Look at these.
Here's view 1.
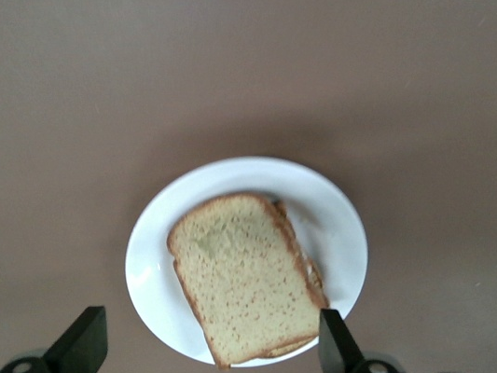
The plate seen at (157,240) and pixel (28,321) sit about 181 mm from each other.
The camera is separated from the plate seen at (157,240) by 325 mm.
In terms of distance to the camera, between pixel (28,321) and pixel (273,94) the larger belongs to pixel (28,321).
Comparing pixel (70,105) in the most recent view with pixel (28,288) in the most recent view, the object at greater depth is pixel (28,288) in the most recent view.
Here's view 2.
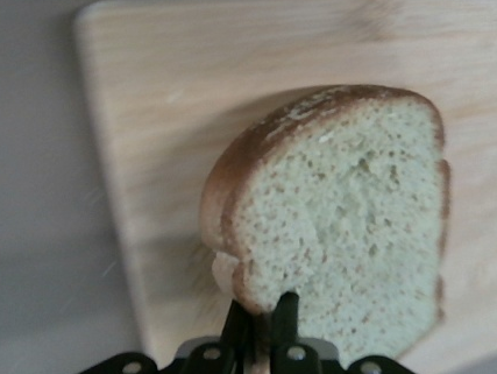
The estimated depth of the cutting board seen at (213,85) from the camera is 154 mm.
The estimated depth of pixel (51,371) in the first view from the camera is 110 mm.
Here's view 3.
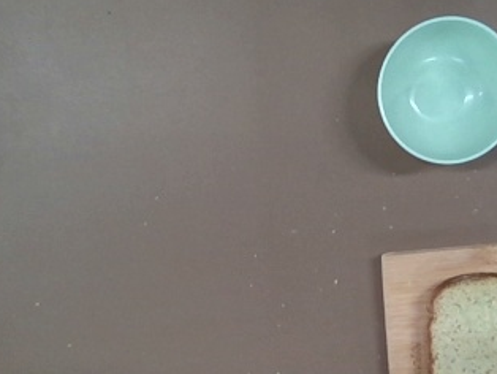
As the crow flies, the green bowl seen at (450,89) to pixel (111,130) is 313 mm.
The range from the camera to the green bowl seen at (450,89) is 541 mm.
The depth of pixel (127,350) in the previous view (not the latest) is 215 mm.
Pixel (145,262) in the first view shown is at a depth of 326 mm.
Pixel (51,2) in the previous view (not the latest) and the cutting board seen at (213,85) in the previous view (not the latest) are 55 mm apart.
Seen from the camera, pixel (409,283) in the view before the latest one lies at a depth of 180 mm.
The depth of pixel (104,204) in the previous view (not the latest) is 177 mm.
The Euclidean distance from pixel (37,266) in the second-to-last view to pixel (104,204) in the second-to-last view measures 35 mm.
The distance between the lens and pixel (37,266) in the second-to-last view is 182 mm.
